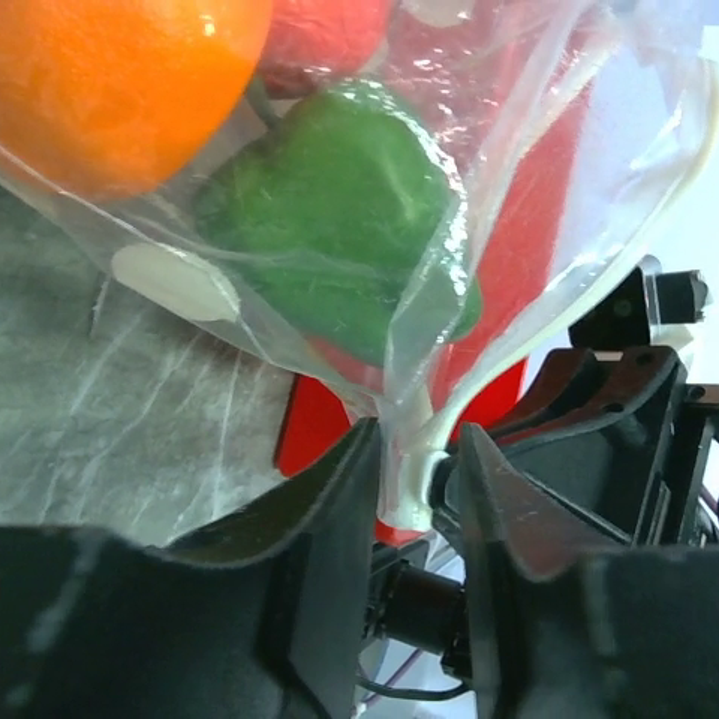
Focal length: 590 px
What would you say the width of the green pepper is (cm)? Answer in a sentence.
The green pepper measures 5.0 cm across.

